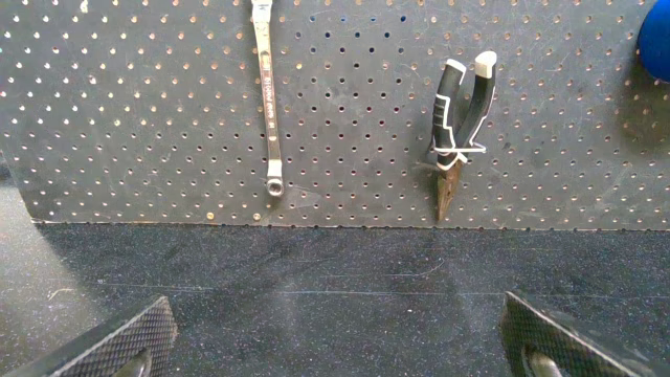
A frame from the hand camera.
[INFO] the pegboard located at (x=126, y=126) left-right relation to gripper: left
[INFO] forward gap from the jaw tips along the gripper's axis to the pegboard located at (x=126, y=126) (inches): 9.6
